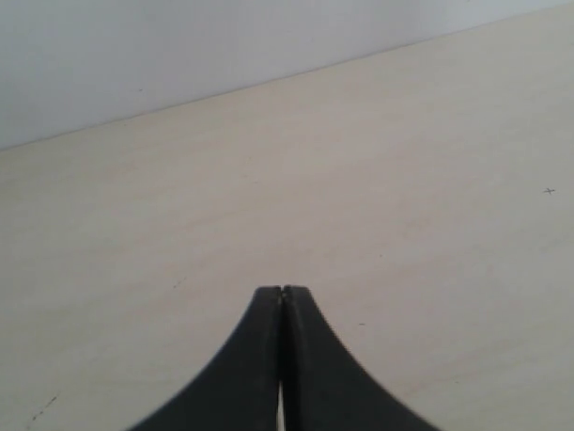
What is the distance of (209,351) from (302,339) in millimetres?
254

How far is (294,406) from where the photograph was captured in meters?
0.084

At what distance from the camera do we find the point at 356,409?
68mm

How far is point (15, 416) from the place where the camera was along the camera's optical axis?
312 millimetres

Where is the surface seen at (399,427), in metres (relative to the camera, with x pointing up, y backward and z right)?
(-0.028, -0.063, 0.015)

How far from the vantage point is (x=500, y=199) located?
0.400 metres

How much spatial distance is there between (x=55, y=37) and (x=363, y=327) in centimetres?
51.8

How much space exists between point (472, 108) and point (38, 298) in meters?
0.480

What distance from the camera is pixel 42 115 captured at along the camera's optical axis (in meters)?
0.625

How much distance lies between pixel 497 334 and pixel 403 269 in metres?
0.078

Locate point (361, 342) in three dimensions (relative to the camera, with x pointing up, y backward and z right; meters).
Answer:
(-0.084, -0.314, 0.049)

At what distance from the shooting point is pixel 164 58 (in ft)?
2.041

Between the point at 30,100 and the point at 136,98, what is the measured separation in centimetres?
13.4

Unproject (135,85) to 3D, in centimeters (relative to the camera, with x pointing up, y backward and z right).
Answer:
(18.0, -63.3, -20.9)

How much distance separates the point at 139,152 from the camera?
57.0 centimetres

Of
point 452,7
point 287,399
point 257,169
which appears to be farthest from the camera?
point 452,7

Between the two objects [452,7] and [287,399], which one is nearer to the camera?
[287,399]

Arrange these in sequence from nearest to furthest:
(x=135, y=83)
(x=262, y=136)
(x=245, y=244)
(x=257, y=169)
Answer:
(x=245, y=244)
(x=257, y=169)
(x=262, y=136)
(x=135, y=83)

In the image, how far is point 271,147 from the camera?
1.744 ft

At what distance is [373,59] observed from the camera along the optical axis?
0.683m

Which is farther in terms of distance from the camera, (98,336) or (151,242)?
(151,242)

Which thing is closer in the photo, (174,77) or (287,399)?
(287,399)

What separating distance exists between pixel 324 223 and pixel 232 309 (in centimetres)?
11.5
